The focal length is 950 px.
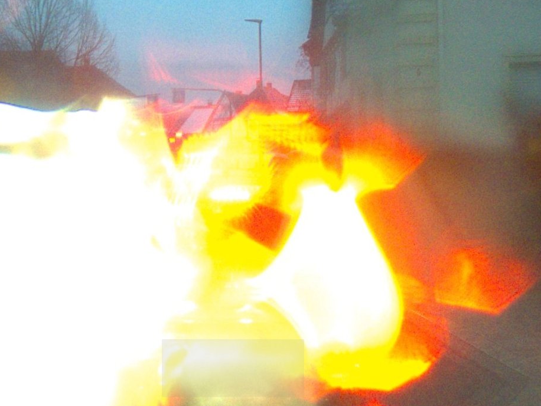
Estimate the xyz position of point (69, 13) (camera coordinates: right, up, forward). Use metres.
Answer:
(-10.09, 9.07, 47.23)

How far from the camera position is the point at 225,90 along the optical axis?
63398 mm

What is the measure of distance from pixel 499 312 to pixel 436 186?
7.87 meters

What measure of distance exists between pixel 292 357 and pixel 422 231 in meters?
10.5

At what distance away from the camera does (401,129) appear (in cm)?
1756

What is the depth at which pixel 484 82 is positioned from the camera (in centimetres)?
1732

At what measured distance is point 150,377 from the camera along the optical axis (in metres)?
5.11

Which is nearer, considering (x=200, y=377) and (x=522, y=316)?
(x=200, y=377)

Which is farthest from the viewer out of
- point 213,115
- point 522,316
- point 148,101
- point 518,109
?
point 148,101

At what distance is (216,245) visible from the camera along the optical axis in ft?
17.3

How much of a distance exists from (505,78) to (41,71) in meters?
31.7

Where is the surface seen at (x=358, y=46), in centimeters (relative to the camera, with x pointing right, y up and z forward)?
(212, 363, 2325)

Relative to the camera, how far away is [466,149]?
1732 centimetres

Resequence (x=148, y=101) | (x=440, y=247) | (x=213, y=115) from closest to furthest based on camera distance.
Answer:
(x=440, y=247) → (x=213, y=115) → (x=148, y=101)

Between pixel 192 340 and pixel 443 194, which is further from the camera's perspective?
pixel 443 194

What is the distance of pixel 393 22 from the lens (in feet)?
59.8

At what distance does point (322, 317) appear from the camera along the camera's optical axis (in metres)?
5.22

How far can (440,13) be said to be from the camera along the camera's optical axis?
17226 millimetres

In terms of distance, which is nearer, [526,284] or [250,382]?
[250,382]

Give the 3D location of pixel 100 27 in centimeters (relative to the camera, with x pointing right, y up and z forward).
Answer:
(-850, 835, 4693)

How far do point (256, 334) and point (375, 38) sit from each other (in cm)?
1603

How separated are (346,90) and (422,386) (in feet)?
39.9

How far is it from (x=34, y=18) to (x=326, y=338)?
43.9 meters
